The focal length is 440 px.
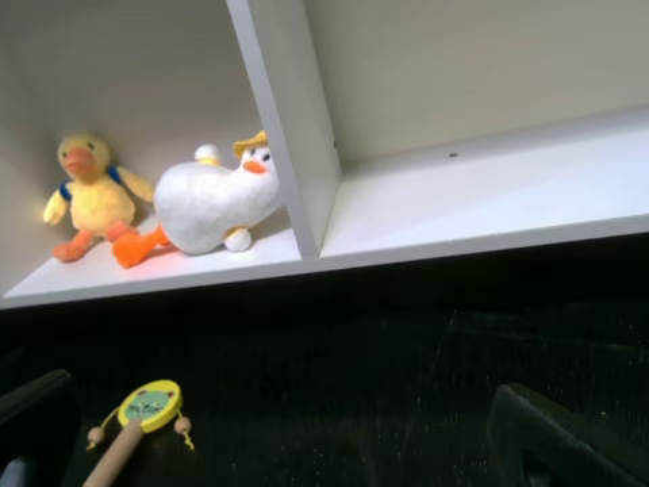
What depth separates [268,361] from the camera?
1.089ft

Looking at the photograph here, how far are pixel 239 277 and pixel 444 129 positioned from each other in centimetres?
21.5

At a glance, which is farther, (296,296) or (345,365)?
(296,296)

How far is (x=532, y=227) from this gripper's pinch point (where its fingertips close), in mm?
204

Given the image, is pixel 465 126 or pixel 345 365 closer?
pixel 345 365

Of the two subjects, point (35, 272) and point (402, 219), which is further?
point (35, 272)

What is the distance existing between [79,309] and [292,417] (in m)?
0.319

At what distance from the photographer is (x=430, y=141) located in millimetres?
390

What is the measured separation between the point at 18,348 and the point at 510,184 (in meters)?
0.490

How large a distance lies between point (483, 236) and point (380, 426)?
12.7 centimetres

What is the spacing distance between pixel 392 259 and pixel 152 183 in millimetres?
259

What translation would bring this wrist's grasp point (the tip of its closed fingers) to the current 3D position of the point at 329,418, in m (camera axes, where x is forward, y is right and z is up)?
(0.180, 0.009, -0.080)

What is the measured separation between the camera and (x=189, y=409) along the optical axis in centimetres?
31.2

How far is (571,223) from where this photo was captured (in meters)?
0.250

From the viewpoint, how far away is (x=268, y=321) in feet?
1.220

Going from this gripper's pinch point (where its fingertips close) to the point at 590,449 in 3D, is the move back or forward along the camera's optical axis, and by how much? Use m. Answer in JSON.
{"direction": "back", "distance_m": 0.027}

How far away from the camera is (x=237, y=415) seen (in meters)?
0.296

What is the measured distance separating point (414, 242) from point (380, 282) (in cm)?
10.9

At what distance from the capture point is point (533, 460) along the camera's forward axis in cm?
8.2

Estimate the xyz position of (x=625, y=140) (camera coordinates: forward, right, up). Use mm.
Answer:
(318, 206, 71)

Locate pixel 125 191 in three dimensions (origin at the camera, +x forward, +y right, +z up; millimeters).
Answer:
(399, -186, 49)

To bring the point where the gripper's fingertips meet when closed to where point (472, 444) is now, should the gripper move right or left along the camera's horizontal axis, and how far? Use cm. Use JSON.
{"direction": "right", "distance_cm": 8.6}

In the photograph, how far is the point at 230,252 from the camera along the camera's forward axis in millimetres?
318

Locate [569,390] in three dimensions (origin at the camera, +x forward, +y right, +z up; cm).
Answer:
(25.5, 13.7, -8.2)

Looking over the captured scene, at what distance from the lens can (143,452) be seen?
29.1cm
